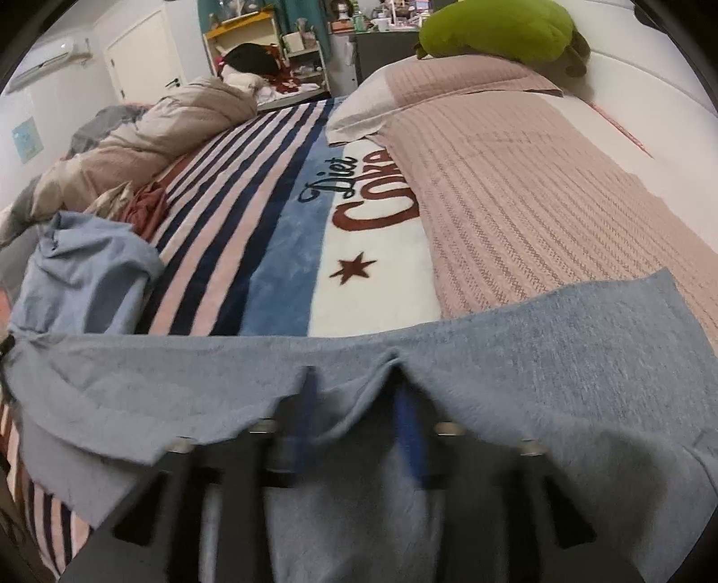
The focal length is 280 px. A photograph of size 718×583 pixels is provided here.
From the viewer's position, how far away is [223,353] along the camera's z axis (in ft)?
0.634

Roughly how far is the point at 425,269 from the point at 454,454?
0.610ft

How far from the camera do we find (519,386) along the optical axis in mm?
104

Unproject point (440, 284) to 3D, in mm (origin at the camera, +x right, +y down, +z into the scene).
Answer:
(66, -16, 198)

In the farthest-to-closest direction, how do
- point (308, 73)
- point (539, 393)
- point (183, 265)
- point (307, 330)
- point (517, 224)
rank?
point (308, 73)
point (183, 265)
point (307, 330)
point (517, 224)
point (539, 393)

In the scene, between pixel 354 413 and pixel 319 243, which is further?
pixel 319 243

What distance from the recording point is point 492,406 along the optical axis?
4.10 inches

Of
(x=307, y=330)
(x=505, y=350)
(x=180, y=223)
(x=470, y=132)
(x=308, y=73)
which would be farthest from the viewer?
(x=308, y=73)

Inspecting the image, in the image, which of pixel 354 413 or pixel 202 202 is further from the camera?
pixel 202 202

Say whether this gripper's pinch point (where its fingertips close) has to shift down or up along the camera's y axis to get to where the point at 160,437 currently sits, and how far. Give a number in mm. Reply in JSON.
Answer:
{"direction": "down", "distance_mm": 65}

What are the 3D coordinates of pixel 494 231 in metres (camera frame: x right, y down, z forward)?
(0.100, -0.052, 0.172)

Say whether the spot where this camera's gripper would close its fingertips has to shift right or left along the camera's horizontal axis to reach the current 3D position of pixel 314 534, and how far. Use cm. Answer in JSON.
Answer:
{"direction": "left", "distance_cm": 2.0}

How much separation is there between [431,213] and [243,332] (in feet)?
0.643

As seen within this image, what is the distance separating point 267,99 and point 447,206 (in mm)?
1633

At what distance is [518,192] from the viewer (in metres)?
0.181

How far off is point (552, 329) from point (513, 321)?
0.072 ft

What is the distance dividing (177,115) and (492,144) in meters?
0.899

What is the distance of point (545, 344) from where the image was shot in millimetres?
105

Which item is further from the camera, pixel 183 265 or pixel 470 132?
pixel 183 265

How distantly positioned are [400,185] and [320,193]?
0.353ft

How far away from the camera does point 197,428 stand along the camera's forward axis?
0.162 meters

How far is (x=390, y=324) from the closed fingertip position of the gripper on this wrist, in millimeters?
85

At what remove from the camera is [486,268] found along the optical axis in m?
0.164

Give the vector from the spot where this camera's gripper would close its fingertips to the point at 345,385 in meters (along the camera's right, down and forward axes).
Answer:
(-0.005, 0.008, 0.023)

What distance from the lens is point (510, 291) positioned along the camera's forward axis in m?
0.144

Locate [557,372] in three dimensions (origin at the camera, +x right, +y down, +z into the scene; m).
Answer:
(0.090, 0.030, 0.095)

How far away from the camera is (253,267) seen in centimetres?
27.9
